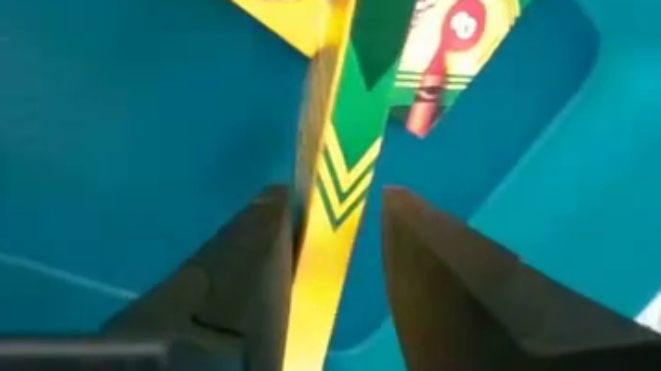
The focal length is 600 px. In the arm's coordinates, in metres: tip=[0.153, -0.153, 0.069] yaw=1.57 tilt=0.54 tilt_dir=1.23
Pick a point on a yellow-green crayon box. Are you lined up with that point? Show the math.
Yellow-green crayon box: at (336, 117)
Spot straight below the gripper: (193, 62)
Offset right in the image ≈ -0.005 m (measured parallel to the ground, though from here the point appears right of the landing spot)
Offset up in the image ≈ 0.024 m (measured parallel to the ground, though from here the point appears below the landing spot)
Image right, in the arm's axes = (cos(yaw), sin(yaw)) = (cos(1.57), sin(1.57)) = (0.001, 1.000)
Image up, in the arm's axes = (-sin(yaw), cos(yaw)) = (-1.000, 0.001)
Move = offset right * image right + offset up * image up = -0.005 * (0.001, 1.000) + 0.024 * (-1.000, 0.001) = (-0.024, -0.005) m
Target = tip + move = (0.153, -0.153) + (-0.024, -0.005) = (0.129, -0.158) m
Length of the move = sqrt((-0.024)^2 + (-0.005)^2) = 0.025 m
Lined up (within 0.02 m)? 0.025 >= 0.02, so no
